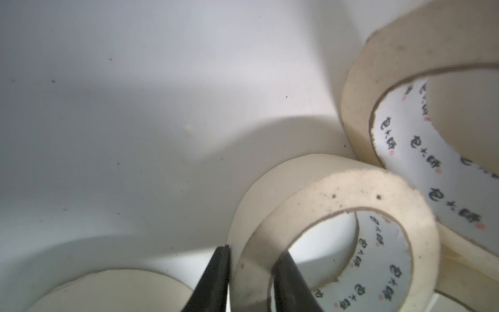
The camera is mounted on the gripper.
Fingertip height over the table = 16 millimeters
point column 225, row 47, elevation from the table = 0 millimeters
